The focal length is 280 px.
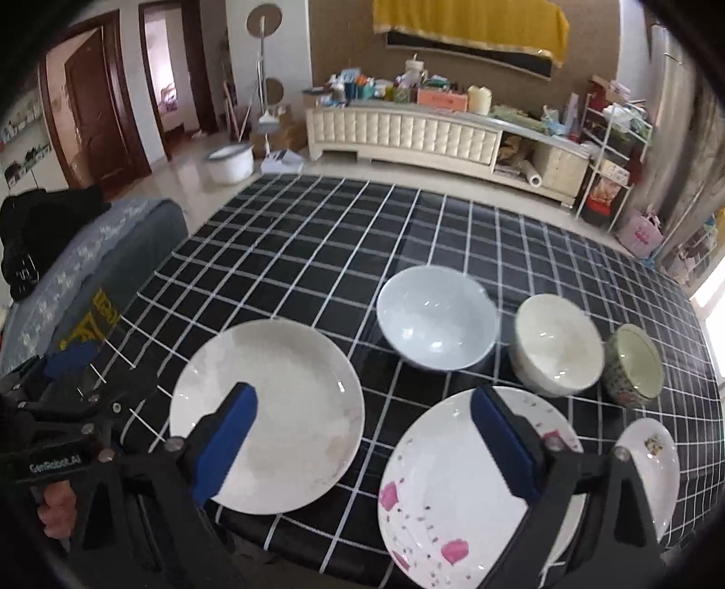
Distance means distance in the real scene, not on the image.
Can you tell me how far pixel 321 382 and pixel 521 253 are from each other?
0.358 metres

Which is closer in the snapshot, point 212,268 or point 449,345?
point 449,345

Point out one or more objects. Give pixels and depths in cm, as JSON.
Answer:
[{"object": "black checked tablecloth", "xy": [317, 254], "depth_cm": 37.8}, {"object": "white bowl", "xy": [437, 317], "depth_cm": 28.1}, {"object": "pink-flowered plate", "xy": [453, 490], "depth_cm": 18.8}]

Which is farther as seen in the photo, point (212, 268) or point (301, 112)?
point (301, 112)

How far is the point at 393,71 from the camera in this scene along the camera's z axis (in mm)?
1303

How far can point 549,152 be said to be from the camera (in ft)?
3.835

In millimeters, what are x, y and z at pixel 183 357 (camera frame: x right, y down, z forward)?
(-212, 59, 272)

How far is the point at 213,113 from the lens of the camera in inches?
95.25

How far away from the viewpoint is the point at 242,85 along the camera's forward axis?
1.488 metres

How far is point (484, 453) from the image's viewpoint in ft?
0.671

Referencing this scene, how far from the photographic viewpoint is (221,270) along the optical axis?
362 millimetres

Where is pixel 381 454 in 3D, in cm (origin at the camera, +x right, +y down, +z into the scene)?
(1.6, 12.8, 21.7)

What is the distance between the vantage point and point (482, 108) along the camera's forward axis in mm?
1118

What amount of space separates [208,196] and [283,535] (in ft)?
5.827

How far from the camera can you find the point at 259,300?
0.326m

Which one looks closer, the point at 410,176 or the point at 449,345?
the point at 449,345

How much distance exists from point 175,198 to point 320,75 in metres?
1.330

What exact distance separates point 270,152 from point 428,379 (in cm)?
176.5
